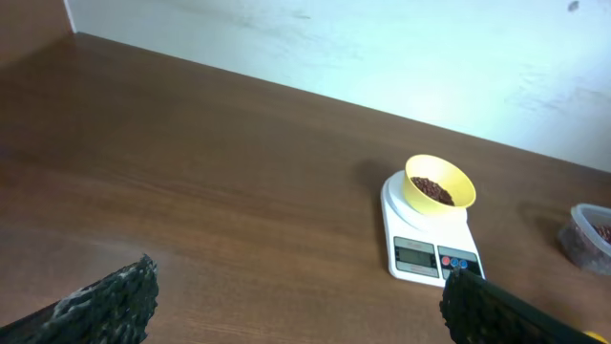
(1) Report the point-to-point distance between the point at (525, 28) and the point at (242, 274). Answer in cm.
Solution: 74.4 centimeters
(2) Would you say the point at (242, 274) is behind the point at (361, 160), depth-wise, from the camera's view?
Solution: no
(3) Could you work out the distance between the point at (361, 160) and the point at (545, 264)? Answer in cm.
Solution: 37.7 centimeters
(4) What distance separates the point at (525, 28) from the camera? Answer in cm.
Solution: 64.9 centimeters
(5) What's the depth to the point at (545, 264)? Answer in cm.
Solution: 54.6 centimeters
